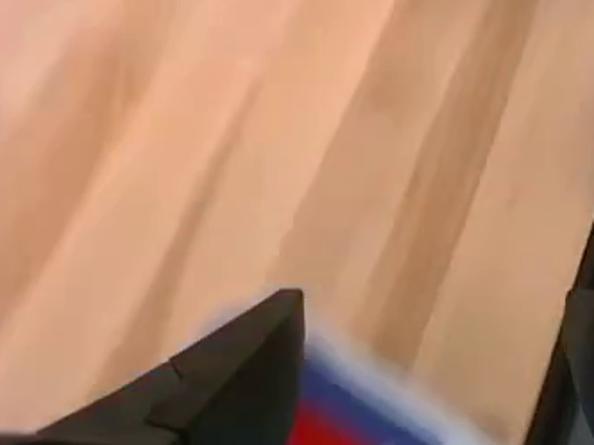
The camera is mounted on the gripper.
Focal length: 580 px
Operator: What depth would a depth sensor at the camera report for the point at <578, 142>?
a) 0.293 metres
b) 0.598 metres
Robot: a) 0.293 metres
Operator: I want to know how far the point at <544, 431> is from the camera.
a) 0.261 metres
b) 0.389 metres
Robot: a) 0.261 metres
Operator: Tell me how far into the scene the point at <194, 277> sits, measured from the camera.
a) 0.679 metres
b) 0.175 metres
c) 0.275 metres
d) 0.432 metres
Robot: c) 0.275 metres
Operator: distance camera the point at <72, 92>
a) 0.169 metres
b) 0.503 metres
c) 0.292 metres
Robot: c) 0.292 metres
